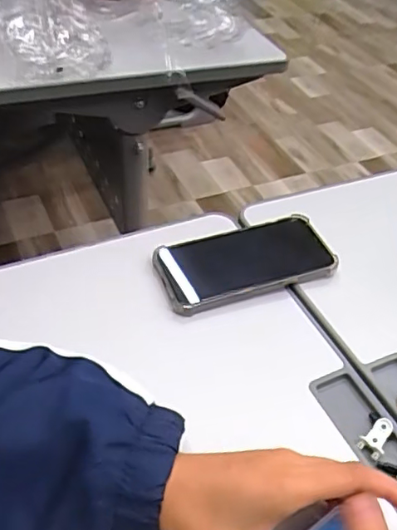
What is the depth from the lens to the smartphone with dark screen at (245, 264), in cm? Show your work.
Opposite edges: (163, 287), (325, 242)
Real size across the view ≈ 15.9 cm
Apparent size = sqrt((325 - 163)^2 + (287 - 242)^2) = 168 px
Focal length ≈ 560 px
Distance = focal length * real size / apparent size = 560 * 15.9 / 168 = 53.0 cm
